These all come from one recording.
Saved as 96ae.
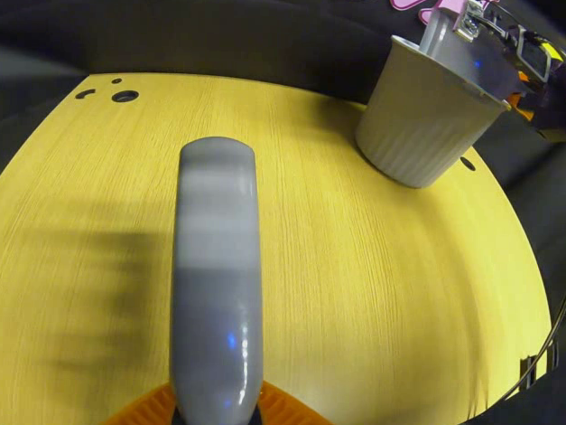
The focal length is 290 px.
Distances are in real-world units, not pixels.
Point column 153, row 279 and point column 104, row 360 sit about 110 mm from each other.
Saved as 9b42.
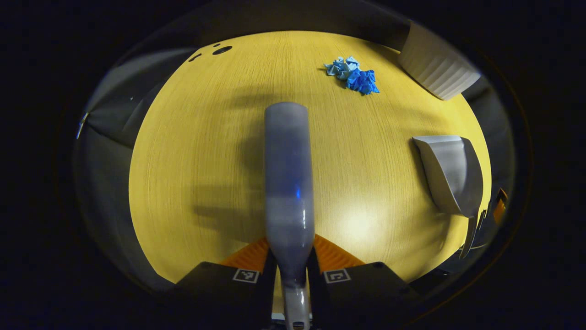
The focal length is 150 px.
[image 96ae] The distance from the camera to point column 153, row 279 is 270 mm.
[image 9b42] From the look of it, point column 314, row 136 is 159 mm from the camera.
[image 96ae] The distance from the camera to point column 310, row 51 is 502 mm.
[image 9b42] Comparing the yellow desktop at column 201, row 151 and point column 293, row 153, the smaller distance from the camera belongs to point column 293, row 153.
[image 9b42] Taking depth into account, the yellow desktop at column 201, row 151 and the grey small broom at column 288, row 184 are 128 mm apart.
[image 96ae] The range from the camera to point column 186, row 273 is 109 mm.
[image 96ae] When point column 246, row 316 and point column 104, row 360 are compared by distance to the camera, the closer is point column 246, row 316.
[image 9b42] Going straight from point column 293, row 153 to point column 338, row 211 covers 88 mm.
